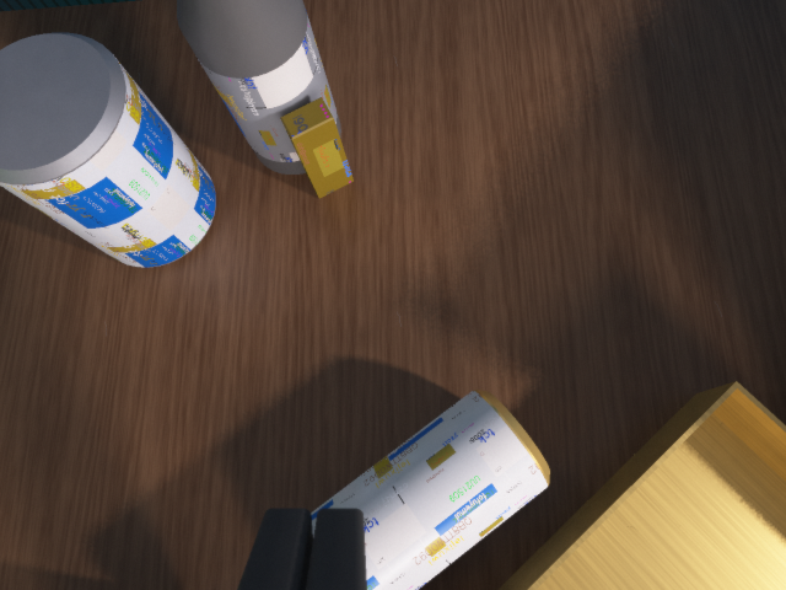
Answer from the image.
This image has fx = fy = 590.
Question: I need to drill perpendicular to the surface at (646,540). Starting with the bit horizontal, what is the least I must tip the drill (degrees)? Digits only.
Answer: 90

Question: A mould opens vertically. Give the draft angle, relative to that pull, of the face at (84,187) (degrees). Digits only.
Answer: 0

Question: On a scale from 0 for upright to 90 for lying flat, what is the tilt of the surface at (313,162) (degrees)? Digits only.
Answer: 0

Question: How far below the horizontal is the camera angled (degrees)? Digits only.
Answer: 73

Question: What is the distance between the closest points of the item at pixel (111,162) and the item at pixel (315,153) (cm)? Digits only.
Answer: 5.5

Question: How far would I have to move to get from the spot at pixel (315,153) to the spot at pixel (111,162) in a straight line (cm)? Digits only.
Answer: 9.6

